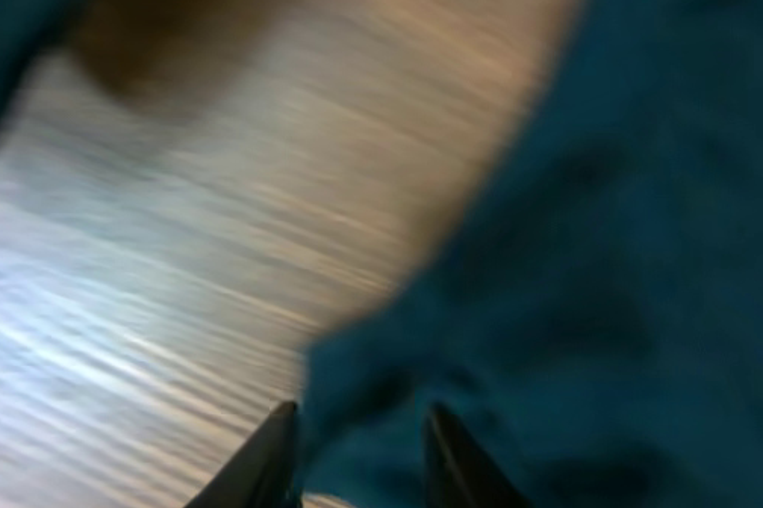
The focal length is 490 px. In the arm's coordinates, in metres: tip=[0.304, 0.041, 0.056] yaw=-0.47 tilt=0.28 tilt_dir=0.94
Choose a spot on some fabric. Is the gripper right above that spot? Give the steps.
Fabric: pixel (619, 321)
Where the gripper would land: (355, 317)
Gap right in the image ≈ 0.093 m
Gap up in the image ≈ -0.003 m
Image right, in the arm's axes = (cos(yaw), sin(yaw)) = (cos(-0.47), sin(-0.47)) = (0.892, -0.453)
Image up, in the arm's axes = (-sin(yaw), cos(yaw)) = (0.453, 0.892)
Move = gap right × image right + gap up × image up = 0.093 × (0.892, -0.453) + (-0.003) × (0.453, 0.892) = (0.082, -0.045) m
New position = tip + move = (0.304, 0.041) + (0.082, -0.045) = (0.386, -0.004) m
Distance to move = √(0.082² + (-0.045)²) = 0.094 m
Lined up (within 0.02 m)? 0.094 ≥ 0.02, so no
